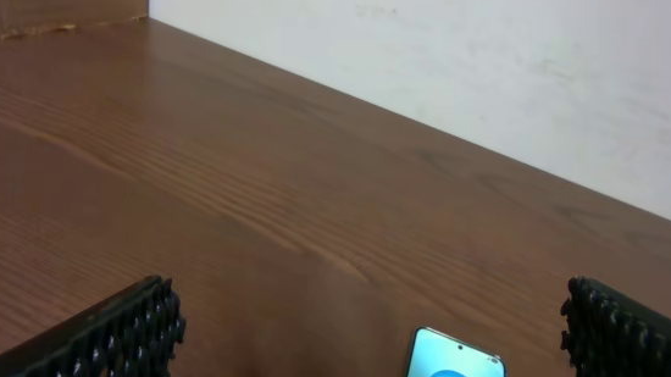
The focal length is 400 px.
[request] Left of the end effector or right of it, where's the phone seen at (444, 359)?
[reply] I'm going with right.
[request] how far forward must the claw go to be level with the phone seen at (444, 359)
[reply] Approximately 11.3 centimetres.
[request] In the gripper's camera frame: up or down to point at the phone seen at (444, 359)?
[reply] Shift down.
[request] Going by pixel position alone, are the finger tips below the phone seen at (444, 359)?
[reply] No.
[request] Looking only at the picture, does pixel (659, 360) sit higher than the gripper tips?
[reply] No.
